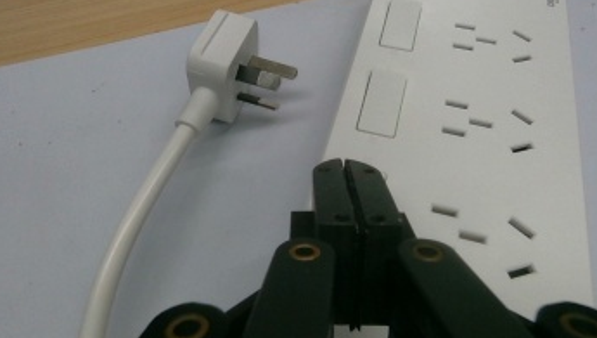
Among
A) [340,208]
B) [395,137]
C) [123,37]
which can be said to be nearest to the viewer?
[340,208]

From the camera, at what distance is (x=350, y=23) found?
7.77 inches

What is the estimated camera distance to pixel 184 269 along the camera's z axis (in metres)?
0.135

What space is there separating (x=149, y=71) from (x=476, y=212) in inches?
6.19

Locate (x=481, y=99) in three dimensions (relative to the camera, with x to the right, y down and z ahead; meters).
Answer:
(0.069, -0.026, 0.139)

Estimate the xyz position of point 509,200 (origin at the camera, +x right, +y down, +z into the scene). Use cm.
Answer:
(6.8, 1.0, 11.8)

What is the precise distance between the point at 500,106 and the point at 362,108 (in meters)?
0.051

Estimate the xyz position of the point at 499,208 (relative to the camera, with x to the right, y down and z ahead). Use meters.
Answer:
(0.063, 0.013, 0.117)

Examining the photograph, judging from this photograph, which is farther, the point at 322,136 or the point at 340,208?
the point at 322,136

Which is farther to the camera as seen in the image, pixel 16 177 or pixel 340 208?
pixel 16 177

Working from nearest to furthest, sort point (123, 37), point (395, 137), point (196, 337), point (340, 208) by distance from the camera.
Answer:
point (196, 337) < point (340, 208) < point (395, 137) < point (123, 37)

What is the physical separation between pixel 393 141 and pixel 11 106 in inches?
6.80

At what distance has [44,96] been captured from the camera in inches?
6.97

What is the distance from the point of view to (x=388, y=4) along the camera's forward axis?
6.60 inches

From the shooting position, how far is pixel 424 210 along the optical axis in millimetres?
117

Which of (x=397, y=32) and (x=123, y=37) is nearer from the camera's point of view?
(x=397, y=32)

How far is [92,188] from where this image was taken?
152 millimetres

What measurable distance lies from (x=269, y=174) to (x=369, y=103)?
0.160 feet

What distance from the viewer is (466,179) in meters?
0.122

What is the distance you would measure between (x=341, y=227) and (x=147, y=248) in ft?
0.300

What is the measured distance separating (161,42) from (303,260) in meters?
0.165

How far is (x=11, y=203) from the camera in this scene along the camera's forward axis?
0.491 feet

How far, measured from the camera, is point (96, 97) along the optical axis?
17.6 cm
